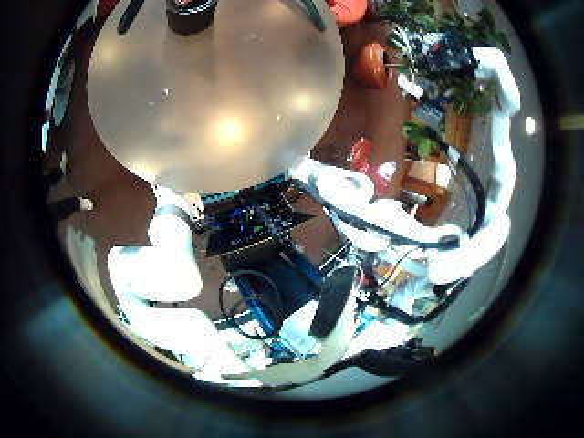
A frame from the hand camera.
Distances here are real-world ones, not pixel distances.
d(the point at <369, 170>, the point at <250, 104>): 1.595 m
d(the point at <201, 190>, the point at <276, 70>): 0.391 m
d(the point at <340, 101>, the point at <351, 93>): 0.299 m
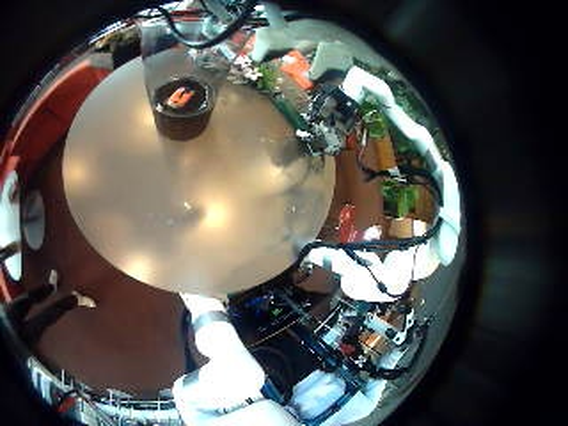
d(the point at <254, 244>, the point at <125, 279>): 1.090 m
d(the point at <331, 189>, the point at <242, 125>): 0.415 m
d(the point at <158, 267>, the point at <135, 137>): 0.292 m
